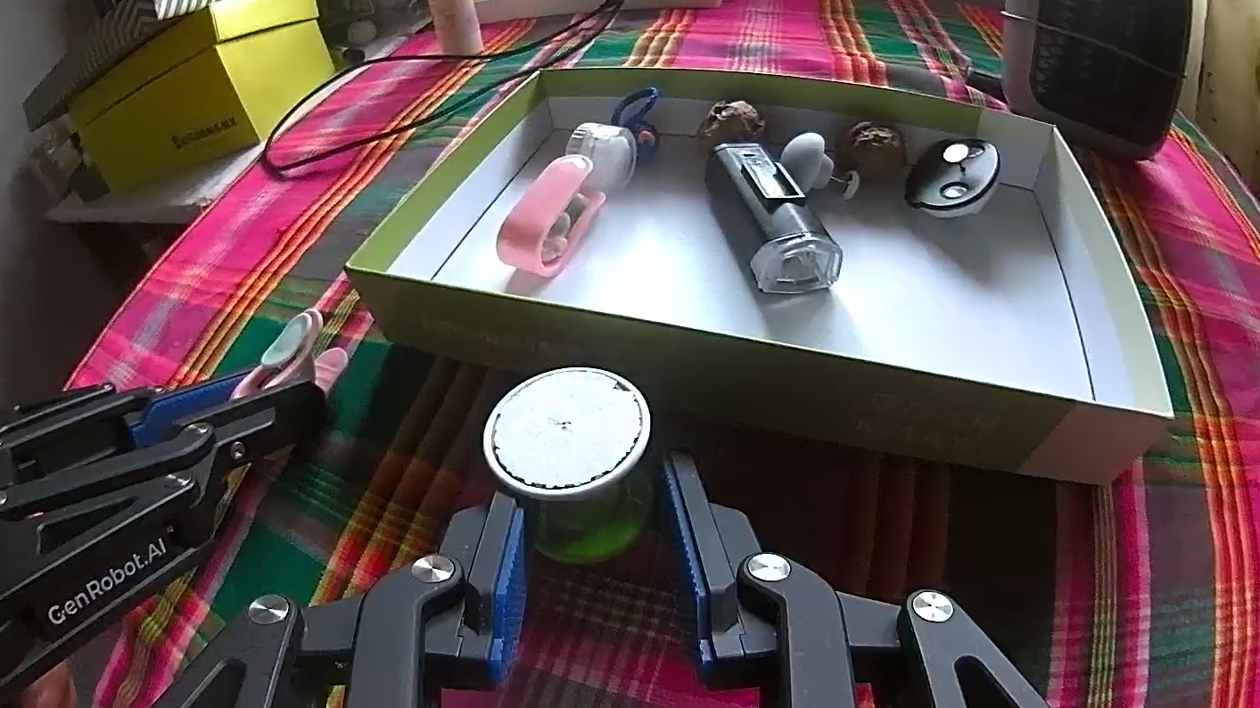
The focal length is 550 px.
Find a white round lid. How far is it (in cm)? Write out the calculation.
Location: (567, 436)
Endpoints: (483, 436), (651, 436)
Size in pixels = 651 − 483 = 168 px
Physical size ≈ 3.4 cm
Distance from the camera = focal length × physical size / size in pixels = 550 × 3.4 / 168 = 11.1 cm
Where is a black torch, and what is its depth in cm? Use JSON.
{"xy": [770, 214], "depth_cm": 16.4}
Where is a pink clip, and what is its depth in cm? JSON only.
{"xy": [547, 224], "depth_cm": 17.7}
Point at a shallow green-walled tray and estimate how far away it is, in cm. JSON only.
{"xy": [775, 366], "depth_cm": 11.8}
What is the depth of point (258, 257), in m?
0.25
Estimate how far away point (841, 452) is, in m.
0.13
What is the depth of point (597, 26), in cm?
38.0
